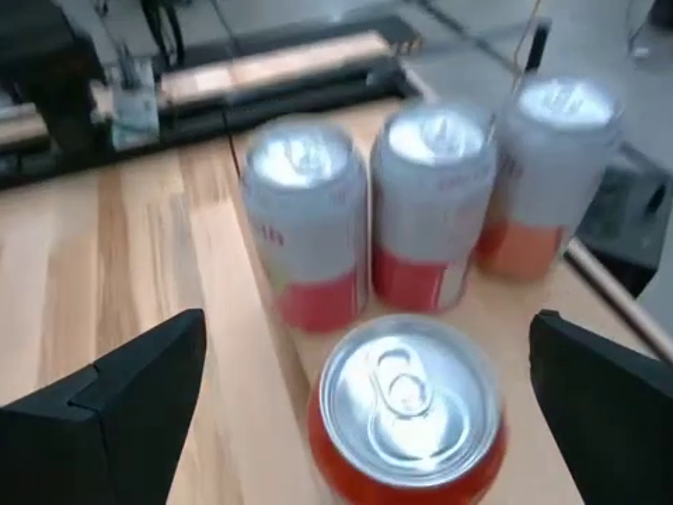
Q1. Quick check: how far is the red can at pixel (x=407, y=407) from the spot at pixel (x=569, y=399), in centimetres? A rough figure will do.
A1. ~8 centimetres

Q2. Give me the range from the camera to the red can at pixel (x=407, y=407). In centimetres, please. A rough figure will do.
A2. ~17 centimetres

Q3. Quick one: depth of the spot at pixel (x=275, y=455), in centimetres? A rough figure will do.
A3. ~29 centimetres

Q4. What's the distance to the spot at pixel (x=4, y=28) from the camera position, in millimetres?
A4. ~393 millimetres

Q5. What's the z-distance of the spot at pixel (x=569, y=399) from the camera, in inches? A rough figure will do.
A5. ~3 inches

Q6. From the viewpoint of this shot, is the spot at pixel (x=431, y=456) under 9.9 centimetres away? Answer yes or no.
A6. no

